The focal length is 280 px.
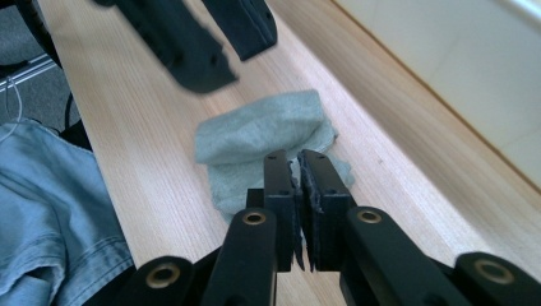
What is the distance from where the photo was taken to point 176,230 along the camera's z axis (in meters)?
0.17

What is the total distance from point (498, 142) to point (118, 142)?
0.789 ft

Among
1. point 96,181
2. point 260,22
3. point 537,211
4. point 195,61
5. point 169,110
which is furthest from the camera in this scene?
point 96,181

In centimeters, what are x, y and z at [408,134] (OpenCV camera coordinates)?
(8.9, -1.2, 17.6)

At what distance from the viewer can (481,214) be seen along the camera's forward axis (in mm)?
154

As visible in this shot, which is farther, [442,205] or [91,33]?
[91,33]

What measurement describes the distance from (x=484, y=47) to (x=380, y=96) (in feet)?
0.21

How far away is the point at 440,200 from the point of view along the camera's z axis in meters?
0.16

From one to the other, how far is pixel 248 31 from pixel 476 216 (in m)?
0.16

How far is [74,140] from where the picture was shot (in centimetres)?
25.2

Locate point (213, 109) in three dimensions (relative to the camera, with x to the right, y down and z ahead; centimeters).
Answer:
(-4.0, -3.1, 19.8)

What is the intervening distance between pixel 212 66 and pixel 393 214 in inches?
5.09

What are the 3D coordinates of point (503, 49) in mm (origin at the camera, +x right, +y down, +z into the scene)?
(106, -47, 125)

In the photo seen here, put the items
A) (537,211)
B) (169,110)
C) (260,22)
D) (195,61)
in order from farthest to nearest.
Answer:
1. (169,110)
2. (537,211)
3. (260,22)
4. (195,61)

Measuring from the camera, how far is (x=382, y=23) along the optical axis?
0.609 ft

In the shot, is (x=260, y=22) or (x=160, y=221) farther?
(x=160, y=221)

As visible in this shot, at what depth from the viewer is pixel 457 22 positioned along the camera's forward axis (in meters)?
0.14

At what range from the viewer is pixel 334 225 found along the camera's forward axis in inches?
2.39

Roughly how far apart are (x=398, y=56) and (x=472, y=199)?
0.10 m

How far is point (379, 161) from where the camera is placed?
17.2cm

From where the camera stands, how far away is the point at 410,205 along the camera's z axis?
16.0 centimetres

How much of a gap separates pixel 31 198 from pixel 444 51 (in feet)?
0.94

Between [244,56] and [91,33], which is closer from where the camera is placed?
[244,56]
